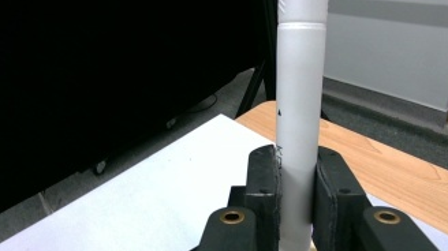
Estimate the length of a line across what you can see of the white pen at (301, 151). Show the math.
Physical size ≈ 1.2 cm
Edge pixels: (276, 150), (317, 152)
Size in the image = √((317 - 276)² + (152 - 150)²) = 41 px
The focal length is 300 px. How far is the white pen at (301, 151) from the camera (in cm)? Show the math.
Distance = focal length · physical size / size in the image = 300 · 1.2 / 41 = 8.8 cm
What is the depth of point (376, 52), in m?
1.309
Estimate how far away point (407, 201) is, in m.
0.302
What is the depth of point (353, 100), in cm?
155.4
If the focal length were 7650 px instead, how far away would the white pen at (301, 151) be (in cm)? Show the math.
Distance = focal length · physical size / size in the image = 7650 · 1.2 / 41 = 223.9 cm
